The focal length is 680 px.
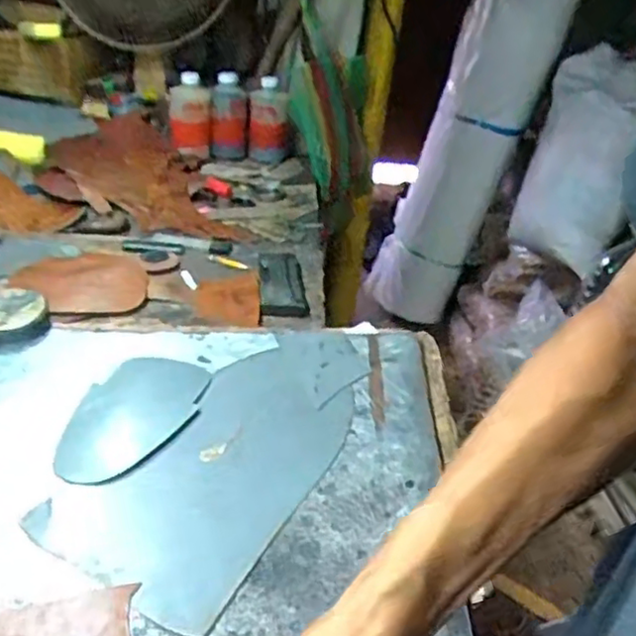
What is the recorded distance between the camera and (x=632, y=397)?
0.366m

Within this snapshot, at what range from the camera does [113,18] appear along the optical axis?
50.39 inches

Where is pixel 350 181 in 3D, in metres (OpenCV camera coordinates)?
(0.068, -0.289, 1.437)

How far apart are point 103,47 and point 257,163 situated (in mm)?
437

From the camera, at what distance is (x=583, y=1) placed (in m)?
2.046

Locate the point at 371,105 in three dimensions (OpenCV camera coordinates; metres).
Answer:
(0.114, -0.447, 1.426)

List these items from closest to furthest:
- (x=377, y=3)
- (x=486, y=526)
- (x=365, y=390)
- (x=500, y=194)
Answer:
(x=486, y=526) < (x=365, y=390) < (x=377, y=3) < (x=500, y=194)

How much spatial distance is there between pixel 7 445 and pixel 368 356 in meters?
0.334

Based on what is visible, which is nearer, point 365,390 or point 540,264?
point 365,390

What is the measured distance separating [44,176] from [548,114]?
1.703 m

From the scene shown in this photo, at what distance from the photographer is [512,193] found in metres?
2.430

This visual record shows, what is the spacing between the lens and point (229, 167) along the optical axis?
1.250 m

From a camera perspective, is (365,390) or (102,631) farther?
(365,390)

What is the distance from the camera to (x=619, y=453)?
37.4cm

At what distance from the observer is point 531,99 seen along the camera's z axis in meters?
2.203

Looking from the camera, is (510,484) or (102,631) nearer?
(510,484)

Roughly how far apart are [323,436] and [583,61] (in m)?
2.002

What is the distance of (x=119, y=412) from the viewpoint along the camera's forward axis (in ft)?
1.939

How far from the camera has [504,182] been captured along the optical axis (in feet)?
7.846

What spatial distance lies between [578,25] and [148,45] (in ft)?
4.548

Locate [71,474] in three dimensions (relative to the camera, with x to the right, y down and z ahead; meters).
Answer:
(-0.193, 0.122, 0.532)

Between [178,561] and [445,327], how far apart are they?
2040mm

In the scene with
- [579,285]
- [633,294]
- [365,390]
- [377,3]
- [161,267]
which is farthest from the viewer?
[579,285]
